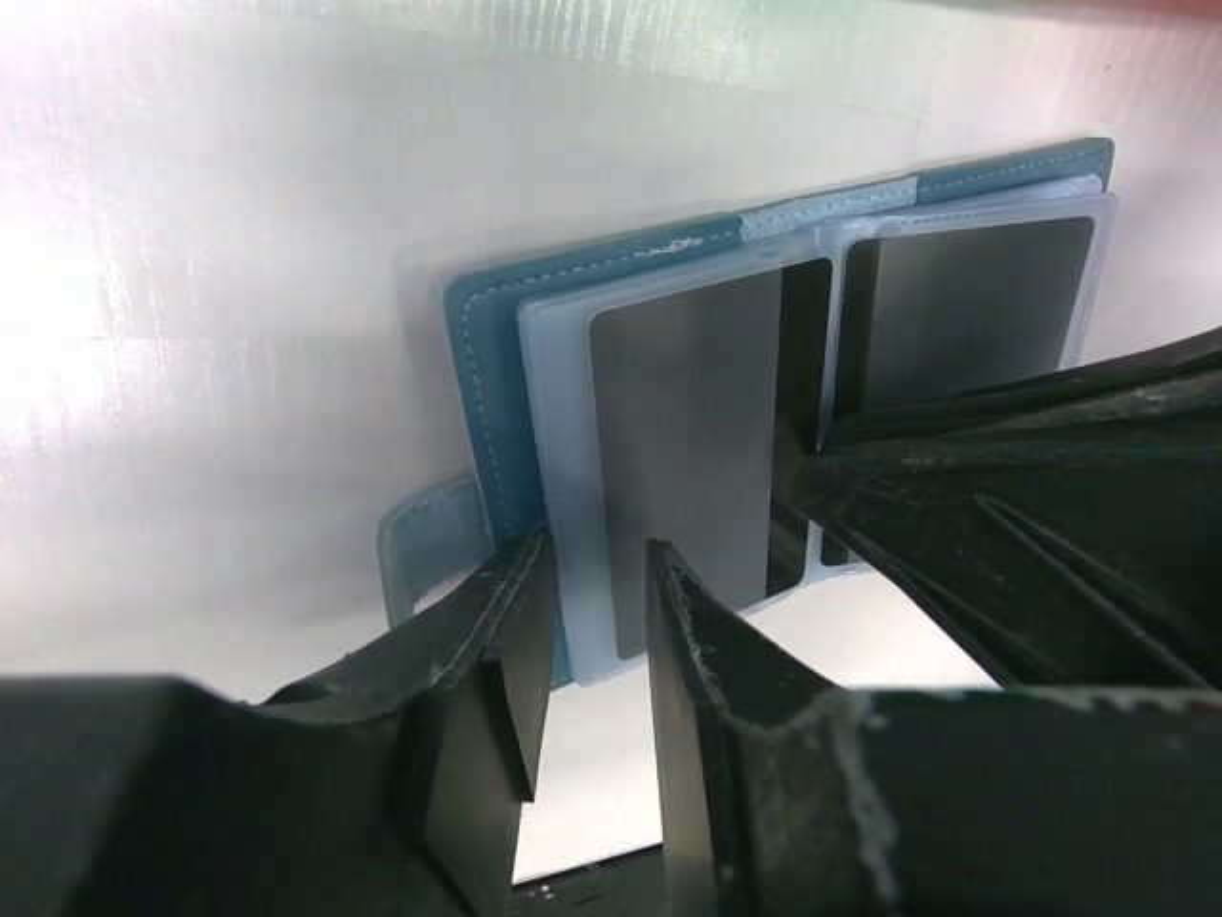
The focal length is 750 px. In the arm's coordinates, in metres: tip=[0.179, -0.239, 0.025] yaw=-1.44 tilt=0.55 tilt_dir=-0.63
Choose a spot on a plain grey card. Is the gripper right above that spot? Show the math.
Plain grey card: pixel (684, 362)
Spot straight below the gripper: (592, 541)
Gap right in the picture ≈ 0.018 m
Gap up in the picture ≈ 0.036 m
Picture right, in the arm's axes = (cos(yaw), sin(yaw)) = (cos(-1.44), sin(-1.44)) = (0.130, -0.991)
Picture up, in the arm's axes = (-sin(yaw), cos(yaw)) = (0.991, 0.130)
Move = gap right · picture right + gap up · picture up = 0.018 · (0.130, -0.991) + 0.036 · (0.991, 0.130) = (0.038, -0.013) m
Goal = tip + move = (0.179, -0.239) + (0.038, -0.013) = (0.217, -0.252) m
Length of the move = √(0.038² + (-0.013)²) = 0.040 m
Lined up (within 0.02 m)? 0.040 ≥ 0.02, so no
